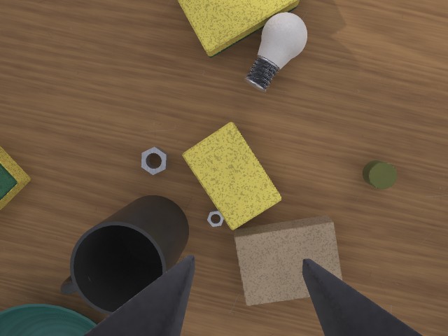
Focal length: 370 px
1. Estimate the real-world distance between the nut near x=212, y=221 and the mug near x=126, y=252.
Best guess: 0.099 m.
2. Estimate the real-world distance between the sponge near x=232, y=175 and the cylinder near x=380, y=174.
Best guess: 0.144 m.
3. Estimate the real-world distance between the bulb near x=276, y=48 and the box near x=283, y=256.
Best guess: 0.200 m.
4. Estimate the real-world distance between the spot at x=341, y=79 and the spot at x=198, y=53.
Best guess: 0.148 m.
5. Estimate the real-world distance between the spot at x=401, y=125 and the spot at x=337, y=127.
Best guess: 0.064 m.
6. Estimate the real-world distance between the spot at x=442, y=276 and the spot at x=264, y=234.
Best guess: 0.197 m.
